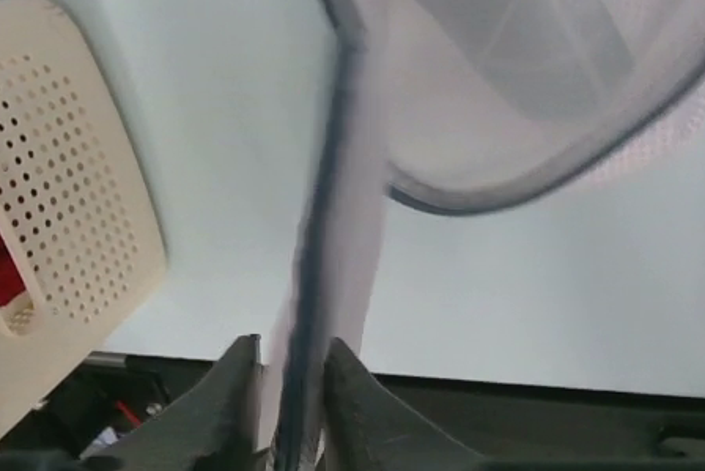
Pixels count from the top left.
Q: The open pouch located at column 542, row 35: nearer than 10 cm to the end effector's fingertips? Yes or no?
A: no
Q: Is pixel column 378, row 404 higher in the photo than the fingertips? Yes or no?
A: no
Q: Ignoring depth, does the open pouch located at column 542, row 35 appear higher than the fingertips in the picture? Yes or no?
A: yes
